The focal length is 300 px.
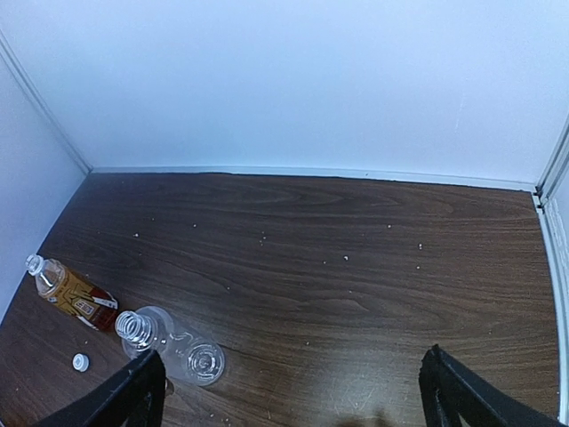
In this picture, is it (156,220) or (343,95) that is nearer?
(343,95)

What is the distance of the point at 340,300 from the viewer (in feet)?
1.292

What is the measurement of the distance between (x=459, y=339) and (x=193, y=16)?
59.2 cm

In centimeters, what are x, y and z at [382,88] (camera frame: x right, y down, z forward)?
(13.9, -18.2, 40.8)

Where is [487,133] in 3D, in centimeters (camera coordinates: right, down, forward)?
(32.0, -12.5, 40.4)

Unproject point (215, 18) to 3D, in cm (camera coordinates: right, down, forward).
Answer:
(-11.0, -28.9, 37.9)

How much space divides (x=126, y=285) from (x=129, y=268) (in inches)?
1.40

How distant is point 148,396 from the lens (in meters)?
0.079

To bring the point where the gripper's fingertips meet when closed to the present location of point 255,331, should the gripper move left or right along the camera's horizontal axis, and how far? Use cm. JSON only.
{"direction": "left", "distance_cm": 4.7}

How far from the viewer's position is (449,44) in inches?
12.69

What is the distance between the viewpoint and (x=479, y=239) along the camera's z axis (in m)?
0.396

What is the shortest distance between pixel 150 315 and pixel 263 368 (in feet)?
0.552

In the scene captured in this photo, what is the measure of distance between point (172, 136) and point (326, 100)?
346 mm

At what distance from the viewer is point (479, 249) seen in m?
0.387

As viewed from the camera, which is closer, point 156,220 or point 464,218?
point 464,218

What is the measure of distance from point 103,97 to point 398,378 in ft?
2.481

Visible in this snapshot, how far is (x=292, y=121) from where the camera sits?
502mm

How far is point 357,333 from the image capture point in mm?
360

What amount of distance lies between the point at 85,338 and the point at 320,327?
1.376 feet

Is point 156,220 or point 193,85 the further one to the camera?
point 156,220

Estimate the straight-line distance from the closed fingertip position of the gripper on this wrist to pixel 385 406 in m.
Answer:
0.289

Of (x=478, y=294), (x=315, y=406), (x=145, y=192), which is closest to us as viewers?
(x=315, y=406)

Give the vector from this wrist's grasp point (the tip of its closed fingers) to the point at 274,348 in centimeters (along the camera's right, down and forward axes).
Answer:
(-2.1, 12.5, 27.9)

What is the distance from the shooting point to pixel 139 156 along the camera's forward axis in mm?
691

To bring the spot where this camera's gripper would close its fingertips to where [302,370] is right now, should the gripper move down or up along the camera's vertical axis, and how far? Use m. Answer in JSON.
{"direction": "down", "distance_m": 0.145}

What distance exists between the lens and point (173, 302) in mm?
444

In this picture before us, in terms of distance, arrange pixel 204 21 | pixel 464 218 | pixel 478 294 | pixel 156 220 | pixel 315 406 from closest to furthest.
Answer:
pixel 315 406 → pixel 478 294 → pixel 204 21 → pixel 464 218 → pixel 156 220
